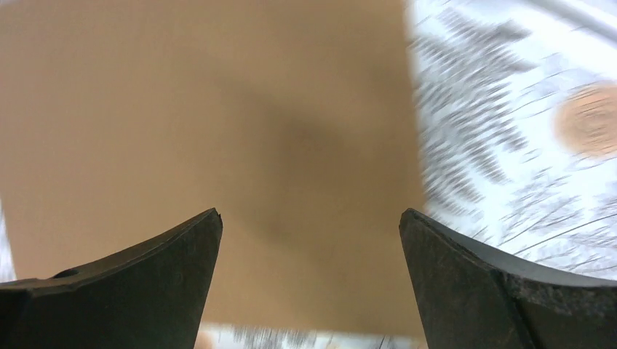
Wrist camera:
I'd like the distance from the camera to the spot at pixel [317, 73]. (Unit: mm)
211 mm
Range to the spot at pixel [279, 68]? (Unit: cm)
21.9 cm
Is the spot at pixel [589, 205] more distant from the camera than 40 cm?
no
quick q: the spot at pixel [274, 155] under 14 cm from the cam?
no
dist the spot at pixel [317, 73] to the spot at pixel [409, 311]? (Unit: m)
0.173 m
